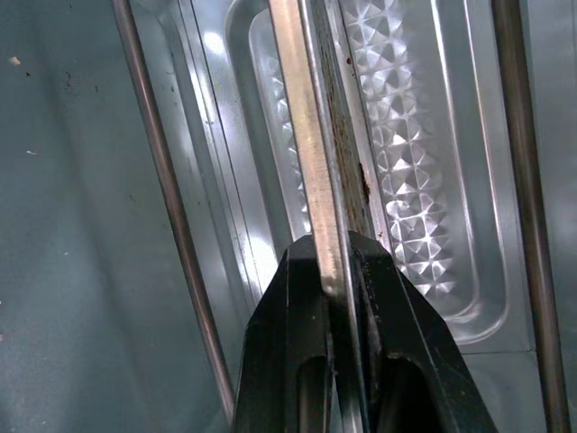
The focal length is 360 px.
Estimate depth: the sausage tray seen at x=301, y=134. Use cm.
about 6.6 cm
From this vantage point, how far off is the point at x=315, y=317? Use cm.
about 6.2 cm
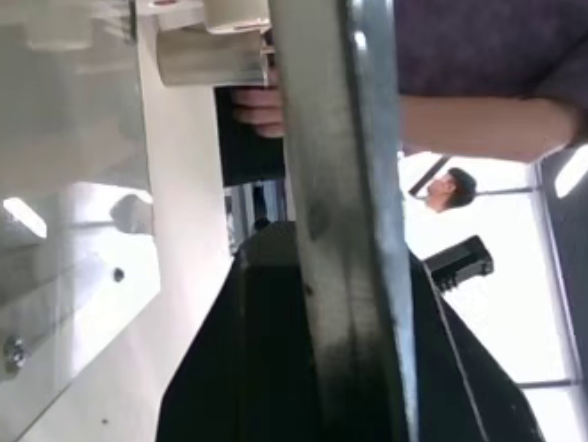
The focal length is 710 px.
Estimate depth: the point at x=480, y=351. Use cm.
about 7.1 cm
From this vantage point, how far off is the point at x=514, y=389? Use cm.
about 7.0 cm
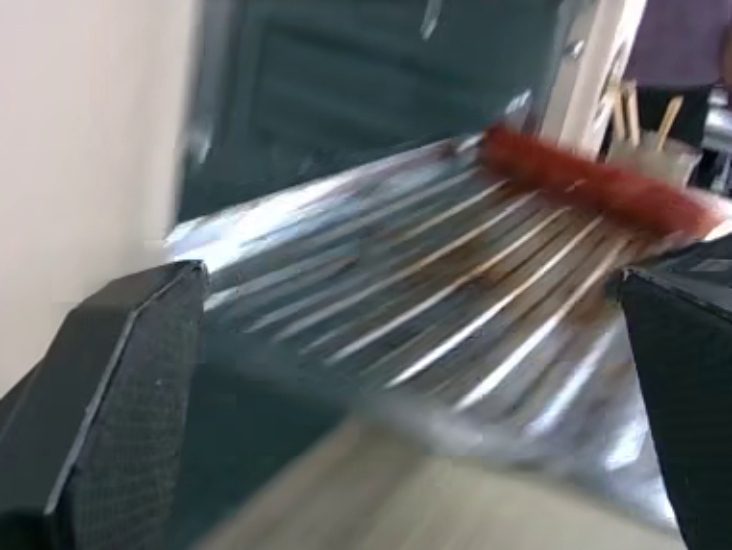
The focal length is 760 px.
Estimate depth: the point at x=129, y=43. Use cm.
about 11.9 cm
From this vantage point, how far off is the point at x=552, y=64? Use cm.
about 40.4 cm
